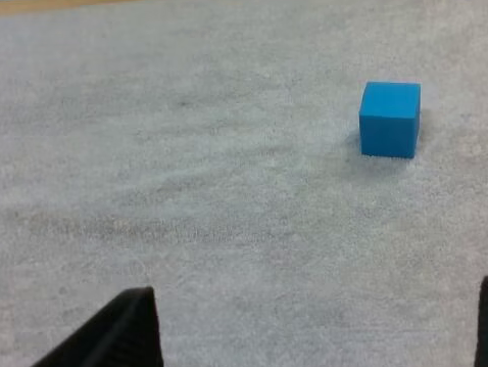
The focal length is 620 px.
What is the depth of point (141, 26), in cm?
65.0
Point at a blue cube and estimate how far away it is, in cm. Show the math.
Location: (390, 108)
Edges: (388, 156), (390, 83)
Size in the image = √((390 - 388)² + (156 - 83)²) = 73 px
True size ≈ 5.4 cm
Depth = focal length × true size / size in the image = 620 × 5.4 / 73 = 45.9 cm
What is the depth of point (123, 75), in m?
0.590
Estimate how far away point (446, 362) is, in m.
0.347
